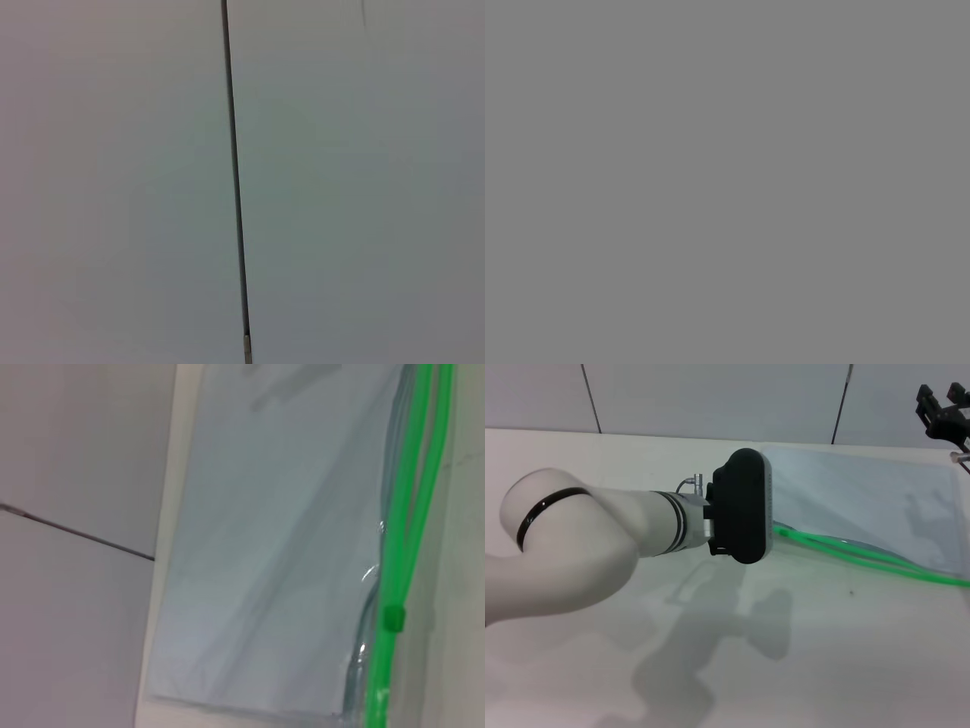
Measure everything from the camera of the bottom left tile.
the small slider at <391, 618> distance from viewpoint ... 25.0 cm.
